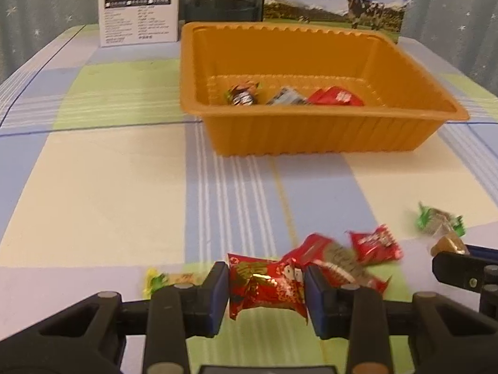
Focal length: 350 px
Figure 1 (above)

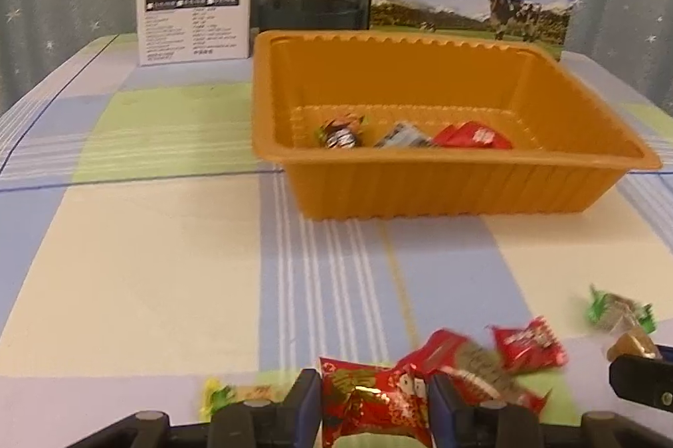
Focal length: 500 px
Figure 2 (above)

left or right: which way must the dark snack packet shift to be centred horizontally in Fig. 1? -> left
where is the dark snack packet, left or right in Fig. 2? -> right
